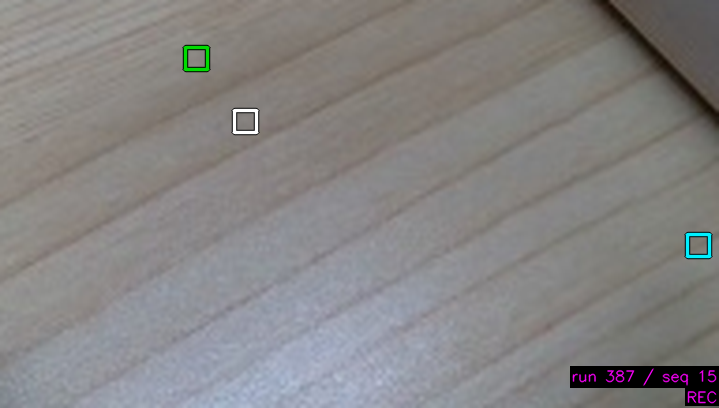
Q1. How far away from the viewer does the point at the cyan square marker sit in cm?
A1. 12.7

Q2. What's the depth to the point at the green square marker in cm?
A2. 13.2

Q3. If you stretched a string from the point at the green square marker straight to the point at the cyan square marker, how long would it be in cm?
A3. 8.1

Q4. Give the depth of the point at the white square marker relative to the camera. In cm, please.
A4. 12.7

